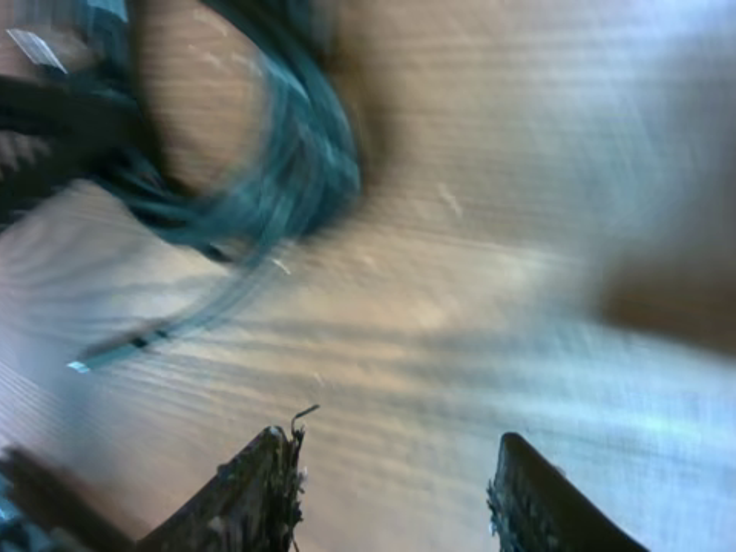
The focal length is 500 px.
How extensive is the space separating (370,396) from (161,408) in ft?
0.449

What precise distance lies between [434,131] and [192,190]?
0.105 metres

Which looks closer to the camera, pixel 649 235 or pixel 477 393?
pixel 649 235

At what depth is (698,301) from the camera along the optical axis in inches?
3.96

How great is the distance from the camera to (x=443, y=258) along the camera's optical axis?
135 mm

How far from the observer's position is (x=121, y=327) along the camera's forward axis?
0.832ft

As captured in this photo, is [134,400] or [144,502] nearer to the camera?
[134,400]

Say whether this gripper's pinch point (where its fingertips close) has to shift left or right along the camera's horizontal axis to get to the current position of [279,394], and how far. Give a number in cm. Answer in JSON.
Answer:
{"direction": "left", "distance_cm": 4.0}

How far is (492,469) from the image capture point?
0.472ft

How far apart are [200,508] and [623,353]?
9.5 centimetres

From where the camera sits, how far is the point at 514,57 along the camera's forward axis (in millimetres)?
110

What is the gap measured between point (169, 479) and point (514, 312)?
0.733ft

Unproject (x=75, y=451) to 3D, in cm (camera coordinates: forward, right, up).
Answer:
(33.7, -19.0, -11.5)

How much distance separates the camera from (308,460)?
7.65 inches

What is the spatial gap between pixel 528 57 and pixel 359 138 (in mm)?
51

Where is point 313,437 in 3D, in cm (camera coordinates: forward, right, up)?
(18.9, -2.0, -6.1)

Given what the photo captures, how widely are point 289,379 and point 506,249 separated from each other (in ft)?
0.333

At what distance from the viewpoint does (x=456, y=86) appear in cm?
12.0

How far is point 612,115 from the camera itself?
0.101 metres

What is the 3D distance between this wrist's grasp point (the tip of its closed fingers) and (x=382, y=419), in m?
0.071

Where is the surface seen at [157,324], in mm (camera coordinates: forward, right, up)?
(233, -95, -22)

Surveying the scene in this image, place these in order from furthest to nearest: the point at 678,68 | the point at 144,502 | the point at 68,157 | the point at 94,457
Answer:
the point at 94,457 > the point at 144,502 > the point at 68,157 > the point at 678,68

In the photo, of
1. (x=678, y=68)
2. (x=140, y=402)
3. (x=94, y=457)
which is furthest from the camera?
(x=94, y=457)

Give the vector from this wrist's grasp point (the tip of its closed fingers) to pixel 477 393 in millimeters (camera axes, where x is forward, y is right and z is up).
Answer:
(45, 25, 1)

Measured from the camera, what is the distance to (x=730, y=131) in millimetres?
90

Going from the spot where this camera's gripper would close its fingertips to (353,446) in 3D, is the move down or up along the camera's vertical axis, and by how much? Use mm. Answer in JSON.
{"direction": "down", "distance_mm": 26}

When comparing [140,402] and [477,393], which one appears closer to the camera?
[477,393]
